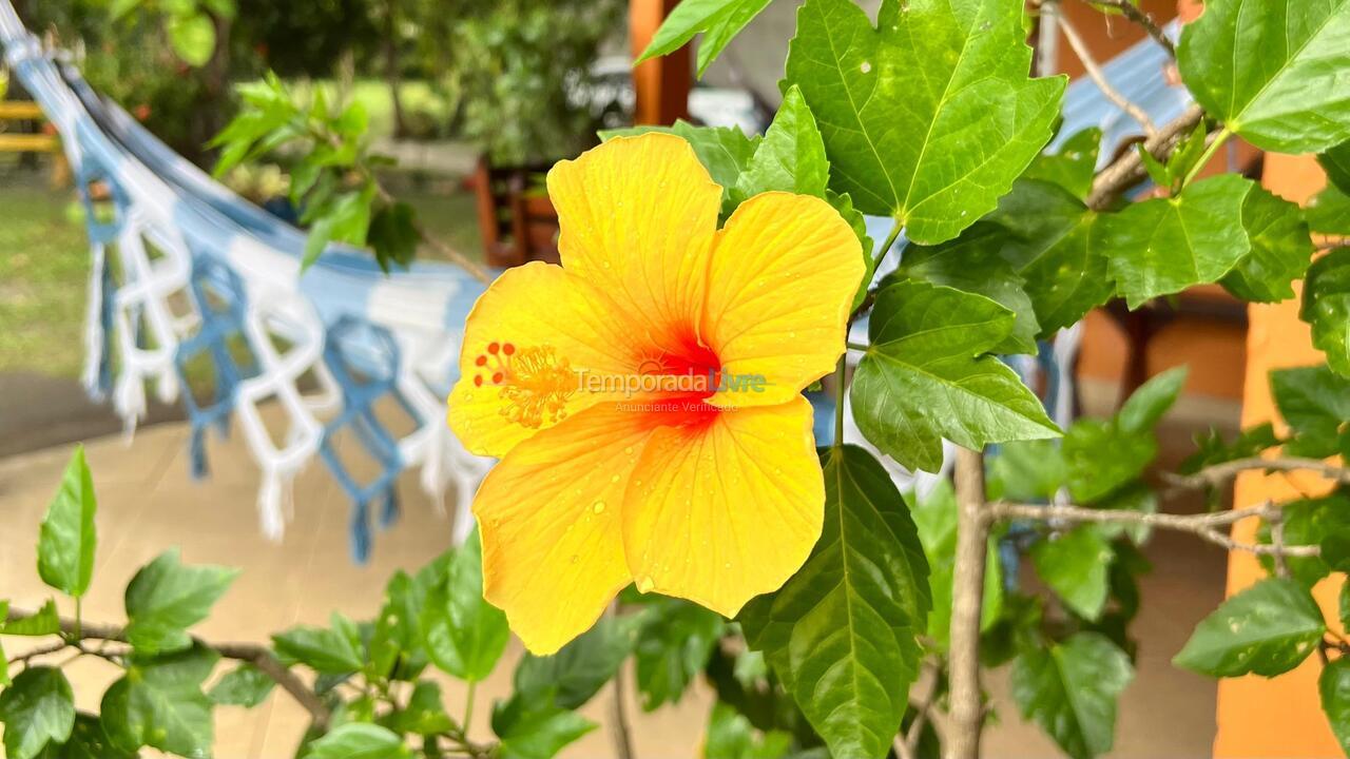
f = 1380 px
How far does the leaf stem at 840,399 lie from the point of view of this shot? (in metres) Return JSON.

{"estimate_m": 0.345}

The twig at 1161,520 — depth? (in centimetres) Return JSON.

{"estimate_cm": 44.4}

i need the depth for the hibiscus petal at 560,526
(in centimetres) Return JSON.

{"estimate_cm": 31.9}

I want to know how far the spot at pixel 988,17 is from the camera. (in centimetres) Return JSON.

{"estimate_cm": 32.9}

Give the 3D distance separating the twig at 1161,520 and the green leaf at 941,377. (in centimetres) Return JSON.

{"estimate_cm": 15.6}

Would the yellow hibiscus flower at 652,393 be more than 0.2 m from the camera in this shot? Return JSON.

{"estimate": true}

